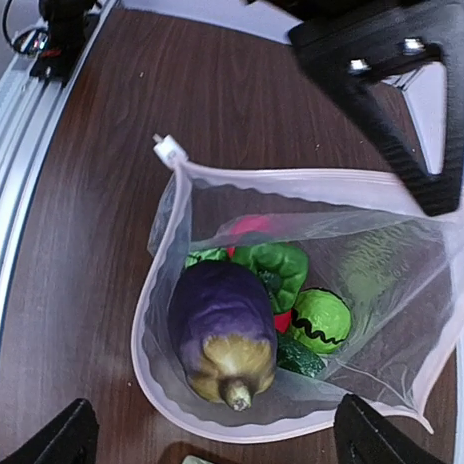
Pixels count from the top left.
> If the camera faces along -z, as in OpenGL, which would have the larger z coordinate, the dark purple eggplant at pixel [222, 325] or the green striped ball at pixel [322, 320]?
The dark purple eggplant.
> Would sliding the green striped ball at pixel [322, 320] leftward in the image start closing the horizontal gap to the dark purple eggplant at pixel [222, 325]?
Yes.
> Which side of the dark purple eggplant at pixel [222, 325], right or left, should a spoon go if it must sit between the dark purple eggplant at pixel [222, 325] and the green striped ball at pixel [322, 320] in the picture?
Right.
> If the camera moved only as far as the green striped ball at pixel [322, 320] is away, would it still fall short of the dark purple eggplant at pixel [222, 325]?
No.
